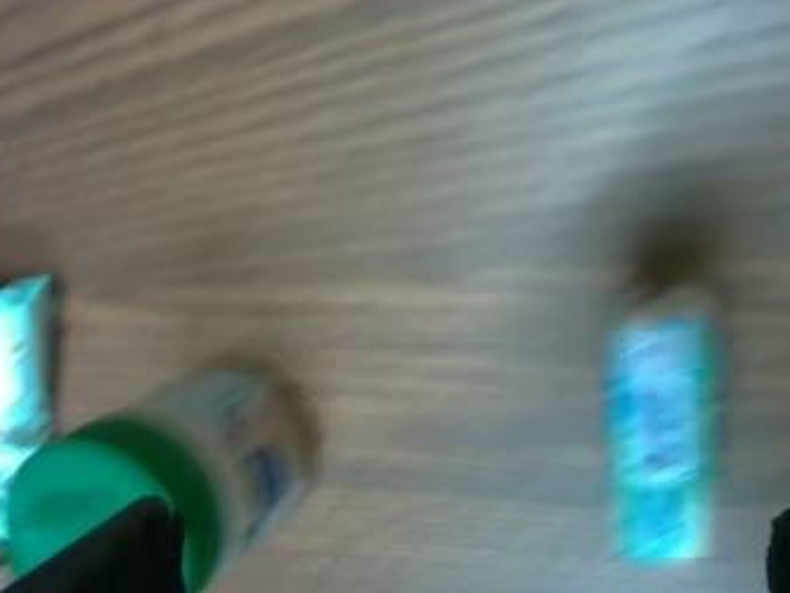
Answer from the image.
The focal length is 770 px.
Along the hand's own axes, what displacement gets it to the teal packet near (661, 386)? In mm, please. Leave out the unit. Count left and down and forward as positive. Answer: -43, 46, 104
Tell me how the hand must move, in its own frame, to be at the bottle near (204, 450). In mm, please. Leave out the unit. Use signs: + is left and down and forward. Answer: 95, 85, 124
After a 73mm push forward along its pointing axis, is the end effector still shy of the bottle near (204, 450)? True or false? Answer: true
